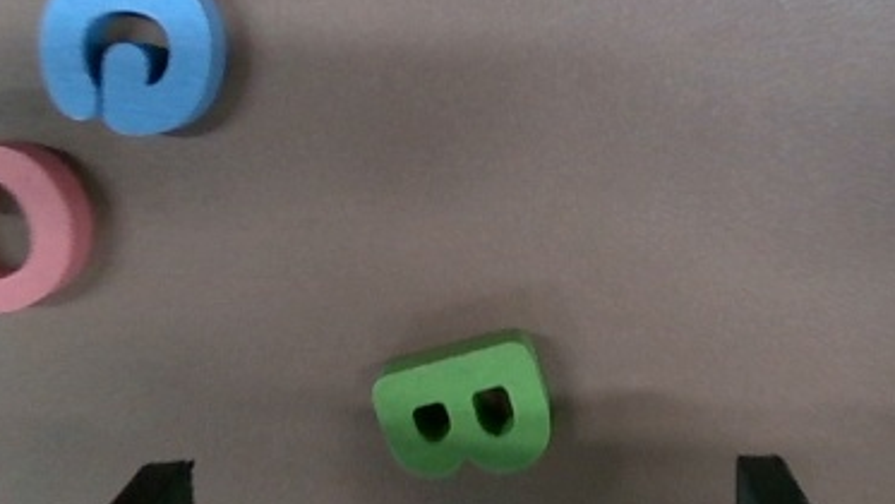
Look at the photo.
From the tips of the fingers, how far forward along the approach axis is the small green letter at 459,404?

0.8 centimeters

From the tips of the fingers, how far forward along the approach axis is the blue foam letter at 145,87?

0.8 centimeters

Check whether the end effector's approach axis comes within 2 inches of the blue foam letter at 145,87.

no

